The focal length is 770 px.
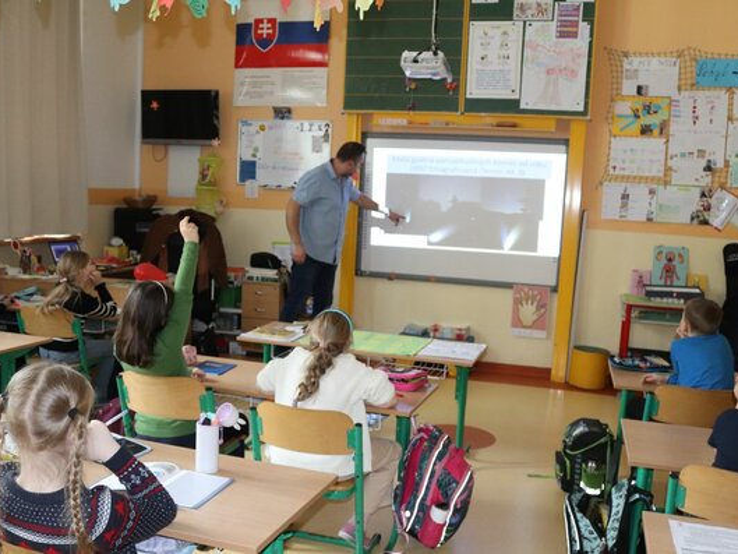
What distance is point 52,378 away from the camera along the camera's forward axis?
170cm

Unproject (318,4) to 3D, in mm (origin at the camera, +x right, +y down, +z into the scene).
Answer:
(-195, -1060, 3001)

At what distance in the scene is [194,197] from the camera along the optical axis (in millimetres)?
7137

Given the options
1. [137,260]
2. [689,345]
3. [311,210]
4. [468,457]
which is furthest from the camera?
[137,260]

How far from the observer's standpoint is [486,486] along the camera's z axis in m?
3.94

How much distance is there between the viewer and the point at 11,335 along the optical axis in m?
4.08

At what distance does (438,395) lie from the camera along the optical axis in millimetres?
5588

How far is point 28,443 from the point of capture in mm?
1662

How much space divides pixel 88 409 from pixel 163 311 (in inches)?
51.2

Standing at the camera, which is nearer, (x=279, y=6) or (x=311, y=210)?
(x=311, y=210)

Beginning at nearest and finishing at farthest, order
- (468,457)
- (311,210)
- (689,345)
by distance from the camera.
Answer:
(689,345)
(468,457)
(311,210)

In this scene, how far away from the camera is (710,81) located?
574 cm

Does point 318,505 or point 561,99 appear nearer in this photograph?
point 318,505

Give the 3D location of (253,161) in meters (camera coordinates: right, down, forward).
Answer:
(-1.04, -1.04, 6.91)

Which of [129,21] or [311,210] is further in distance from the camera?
[129,21]

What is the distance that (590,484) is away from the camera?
3610 millimetres

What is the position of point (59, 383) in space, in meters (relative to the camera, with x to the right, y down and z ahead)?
(-0.68, 0.23, 1.70)

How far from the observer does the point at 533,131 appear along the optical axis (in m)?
6.12

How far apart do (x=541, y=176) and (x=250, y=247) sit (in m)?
2.68

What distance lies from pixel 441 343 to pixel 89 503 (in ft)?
8.77

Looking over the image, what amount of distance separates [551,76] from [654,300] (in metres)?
1.89

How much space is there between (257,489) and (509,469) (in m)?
2.43

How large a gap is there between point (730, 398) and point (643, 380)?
20.0 inches
